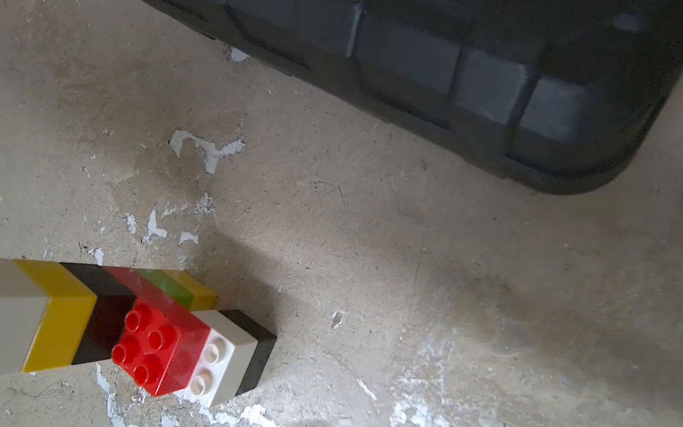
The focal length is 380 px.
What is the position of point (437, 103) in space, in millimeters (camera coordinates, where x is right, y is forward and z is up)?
(33, 136, 34)

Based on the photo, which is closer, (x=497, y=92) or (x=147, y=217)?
(x=497, y=92)

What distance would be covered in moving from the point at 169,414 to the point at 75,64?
26.4 centimetres

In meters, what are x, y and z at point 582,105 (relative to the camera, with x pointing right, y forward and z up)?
(0.066, 0.109, 0.027)

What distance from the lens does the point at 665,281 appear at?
0.15 meters

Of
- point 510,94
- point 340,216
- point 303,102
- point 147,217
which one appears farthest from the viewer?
point 147,217

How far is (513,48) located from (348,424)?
16.9 cm

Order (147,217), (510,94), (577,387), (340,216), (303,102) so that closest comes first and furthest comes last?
(510,94)
(577,387)
(340,216)
(303,102)
(147,217)

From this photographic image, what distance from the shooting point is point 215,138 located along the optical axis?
0.25 m

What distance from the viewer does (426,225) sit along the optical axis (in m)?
0.19

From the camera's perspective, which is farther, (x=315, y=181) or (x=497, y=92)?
(x=315, y=181)

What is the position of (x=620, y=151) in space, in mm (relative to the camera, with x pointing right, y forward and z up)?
(85, 120, 17)

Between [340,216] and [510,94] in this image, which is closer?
[510,94]

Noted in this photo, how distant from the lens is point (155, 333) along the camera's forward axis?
0.547ft

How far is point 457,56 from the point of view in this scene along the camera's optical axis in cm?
12.3

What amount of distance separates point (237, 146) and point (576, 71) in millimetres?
186

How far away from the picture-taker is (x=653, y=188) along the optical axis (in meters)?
0.16

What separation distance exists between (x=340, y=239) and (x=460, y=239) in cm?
6.2

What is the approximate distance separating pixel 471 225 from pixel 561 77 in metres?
0.09

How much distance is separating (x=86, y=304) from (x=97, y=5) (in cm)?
26.2

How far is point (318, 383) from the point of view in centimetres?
19.9

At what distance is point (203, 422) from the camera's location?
221 millimetres

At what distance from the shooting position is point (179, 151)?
261 millimetres
